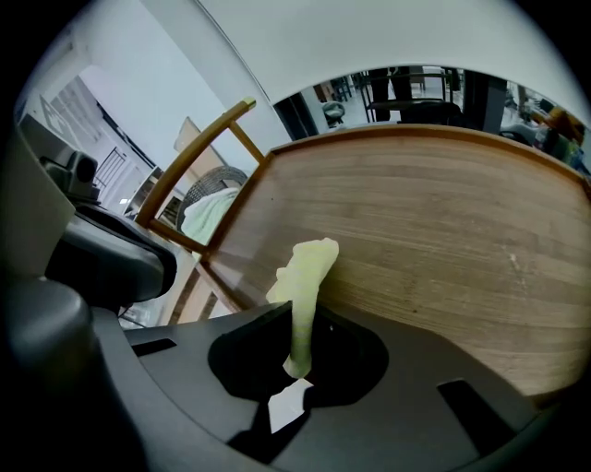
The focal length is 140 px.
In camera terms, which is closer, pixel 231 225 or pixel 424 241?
pixel 424 241

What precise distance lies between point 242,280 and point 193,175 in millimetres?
1528

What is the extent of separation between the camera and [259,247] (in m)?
0.175

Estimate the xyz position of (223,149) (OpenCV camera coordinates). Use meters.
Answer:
(-0.442, -0.484, 0.661)

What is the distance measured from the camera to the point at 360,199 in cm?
13.8

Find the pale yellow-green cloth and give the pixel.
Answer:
(305, 272)

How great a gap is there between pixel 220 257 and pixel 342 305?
0.643 ft

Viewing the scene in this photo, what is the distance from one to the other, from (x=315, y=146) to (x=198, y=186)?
0.845 metres

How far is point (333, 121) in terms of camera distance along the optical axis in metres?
1.075

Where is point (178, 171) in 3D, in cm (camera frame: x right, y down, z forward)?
(-18.9, -9.9, 16.4)

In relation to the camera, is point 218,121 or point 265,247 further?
point 218,121

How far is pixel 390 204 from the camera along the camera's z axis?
0.120 meters

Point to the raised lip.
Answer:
(416, 130)

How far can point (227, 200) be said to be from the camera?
0.620 meters

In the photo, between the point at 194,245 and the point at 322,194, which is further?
the point at 194,245

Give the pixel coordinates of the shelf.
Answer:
(435, 212)

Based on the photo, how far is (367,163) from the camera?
0.512 feet

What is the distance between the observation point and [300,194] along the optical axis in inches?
7.35

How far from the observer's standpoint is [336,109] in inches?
39.17

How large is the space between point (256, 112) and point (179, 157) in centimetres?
54.3
